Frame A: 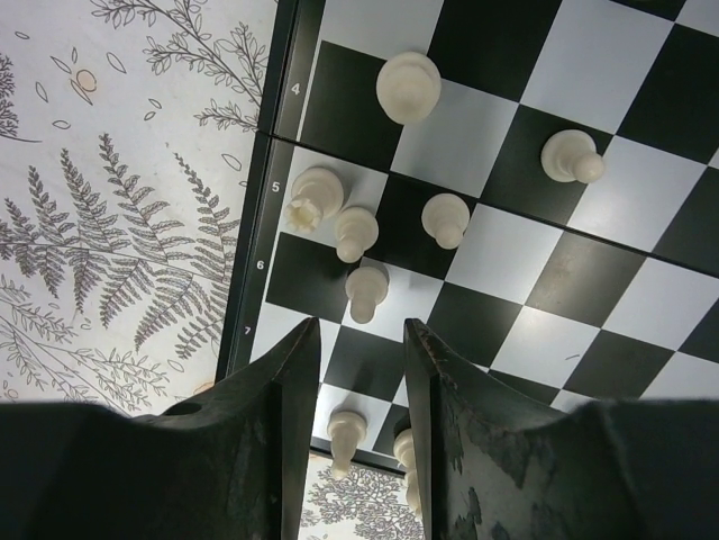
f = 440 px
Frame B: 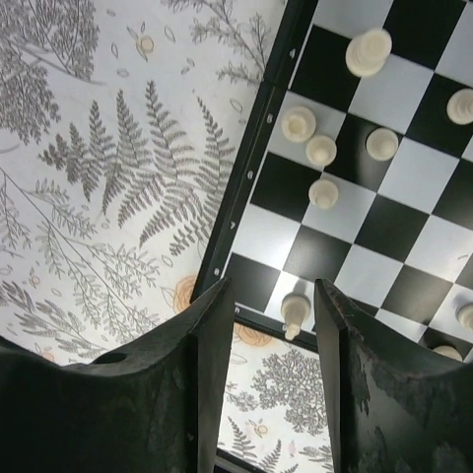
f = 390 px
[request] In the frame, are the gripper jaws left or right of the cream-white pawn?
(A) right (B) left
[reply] (B) left
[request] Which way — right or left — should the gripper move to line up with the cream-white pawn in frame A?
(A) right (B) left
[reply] (A) right
